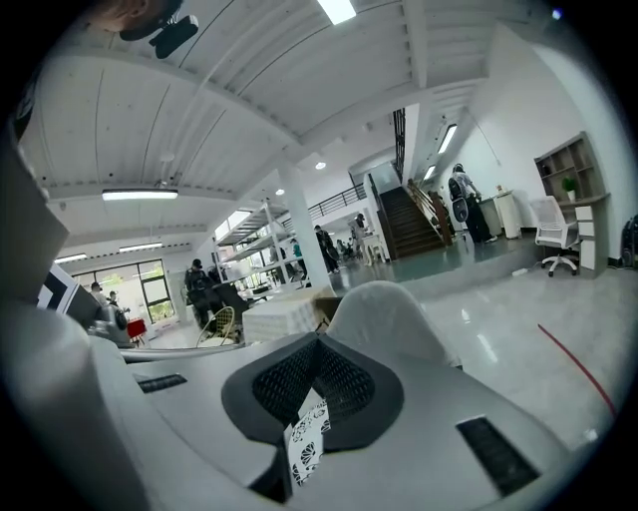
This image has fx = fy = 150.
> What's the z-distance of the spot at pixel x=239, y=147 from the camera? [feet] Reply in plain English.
The camera is separated from the spot at pixel x=239, y=147 by 5.9 ft.
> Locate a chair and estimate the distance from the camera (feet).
x=384, y=313, 1.5 ft
